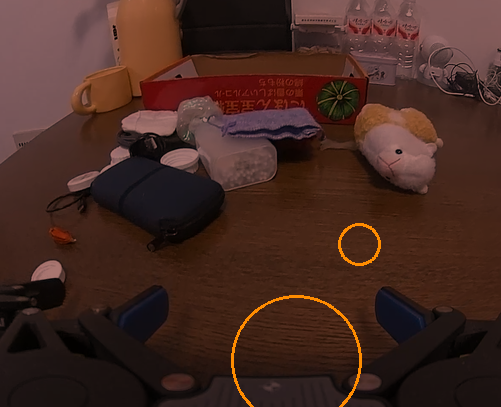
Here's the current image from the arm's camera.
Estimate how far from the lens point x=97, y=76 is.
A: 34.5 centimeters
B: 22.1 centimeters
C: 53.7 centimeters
C: 53.7 centimeters
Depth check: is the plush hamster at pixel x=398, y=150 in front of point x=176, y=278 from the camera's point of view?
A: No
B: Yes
A: No
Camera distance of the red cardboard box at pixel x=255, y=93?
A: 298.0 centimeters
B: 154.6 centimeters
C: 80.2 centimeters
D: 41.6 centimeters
D: 41.6 centimeters
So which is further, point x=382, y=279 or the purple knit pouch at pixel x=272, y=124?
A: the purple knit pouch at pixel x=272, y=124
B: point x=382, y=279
A: the purple knit pouch at pixel x=272, y=124
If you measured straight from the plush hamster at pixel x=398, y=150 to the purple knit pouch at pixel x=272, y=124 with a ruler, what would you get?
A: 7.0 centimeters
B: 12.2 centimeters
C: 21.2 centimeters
B: 12.2 centimeters
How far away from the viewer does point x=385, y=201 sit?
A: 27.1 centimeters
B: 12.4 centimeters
A: 27.1 centimeters
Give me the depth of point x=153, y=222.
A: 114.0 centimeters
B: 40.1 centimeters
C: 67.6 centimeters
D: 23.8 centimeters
D: 23.8 centimeters
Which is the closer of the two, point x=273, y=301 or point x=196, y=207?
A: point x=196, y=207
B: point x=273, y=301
B: point x=273, y=301
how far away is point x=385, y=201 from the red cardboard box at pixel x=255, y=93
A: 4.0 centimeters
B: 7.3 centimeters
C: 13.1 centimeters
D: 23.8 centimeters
D: 23.8 centimeters
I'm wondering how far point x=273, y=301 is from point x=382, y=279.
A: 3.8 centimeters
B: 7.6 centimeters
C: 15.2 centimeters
B: 7.6 centimeters
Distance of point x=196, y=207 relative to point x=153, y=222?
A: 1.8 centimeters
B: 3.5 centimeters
B: 3.5 centimeters
